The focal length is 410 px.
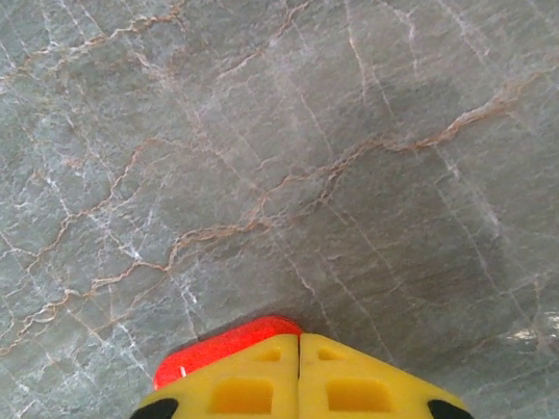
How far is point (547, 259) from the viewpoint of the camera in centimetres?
8.5

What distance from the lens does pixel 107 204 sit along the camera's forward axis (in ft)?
0.362

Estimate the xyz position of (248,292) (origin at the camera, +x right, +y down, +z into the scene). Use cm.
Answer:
(-0.8, 2.1, 10.5)

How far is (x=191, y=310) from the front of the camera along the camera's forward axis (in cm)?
11.0

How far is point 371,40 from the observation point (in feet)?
0.282

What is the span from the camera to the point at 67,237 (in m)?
0.116

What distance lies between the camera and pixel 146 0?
97mm

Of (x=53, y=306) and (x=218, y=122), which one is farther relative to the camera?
(x=53, y=306)

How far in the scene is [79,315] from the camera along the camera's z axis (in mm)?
120

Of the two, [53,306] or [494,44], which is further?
[53,306]

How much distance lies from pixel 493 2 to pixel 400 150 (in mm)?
35

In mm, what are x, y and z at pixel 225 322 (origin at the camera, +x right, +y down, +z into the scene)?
(-14, 30, 108)

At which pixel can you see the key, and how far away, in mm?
[225,343], 105 mm

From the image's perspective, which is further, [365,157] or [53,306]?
[53,306]

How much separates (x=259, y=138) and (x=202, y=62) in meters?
0.023

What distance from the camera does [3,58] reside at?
0.361 ft

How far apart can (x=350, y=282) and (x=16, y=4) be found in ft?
0.361
